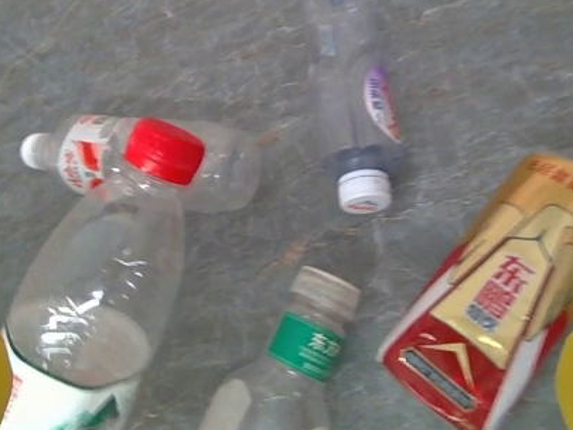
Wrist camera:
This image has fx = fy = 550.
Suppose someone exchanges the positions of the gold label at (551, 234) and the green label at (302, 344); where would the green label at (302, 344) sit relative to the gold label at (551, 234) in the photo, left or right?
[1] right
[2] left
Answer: [1]
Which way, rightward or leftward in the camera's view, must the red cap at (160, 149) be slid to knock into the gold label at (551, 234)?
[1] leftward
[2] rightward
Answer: [2]
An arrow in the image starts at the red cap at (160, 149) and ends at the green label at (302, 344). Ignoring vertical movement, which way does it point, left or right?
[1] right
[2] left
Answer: [1]
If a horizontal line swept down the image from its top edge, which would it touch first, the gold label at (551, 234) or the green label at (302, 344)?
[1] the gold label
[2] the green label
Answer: [1]
